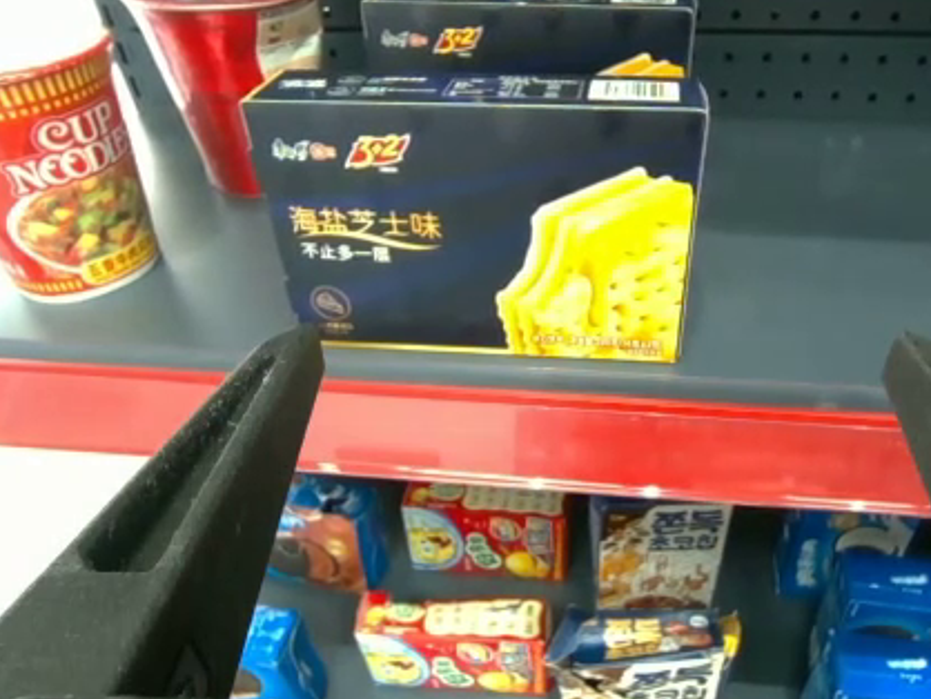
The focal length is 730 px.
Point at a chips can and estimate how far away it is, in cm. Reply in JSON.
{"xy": [23, 130], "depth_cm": 30.9}
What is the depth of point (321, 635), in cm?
69.9
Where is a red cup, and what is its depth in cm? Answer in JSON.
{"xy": [230, 32], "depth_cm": 38.8}
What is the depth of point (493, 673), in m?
0.634
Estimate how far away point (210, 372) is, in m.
0.323
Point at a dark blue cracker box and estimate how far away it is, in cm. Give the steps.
Position in the image: (488, 30)
Opposite edges: (363, 28), (693, 33)
Size in the image = √((693 − 363)² + (33 − 28)²) = 330 px
Actual size ≈ 16.9 cm
Depth = focal length × actual size / size in the image = 730 × 16.9 / 330 = 37.4 cm
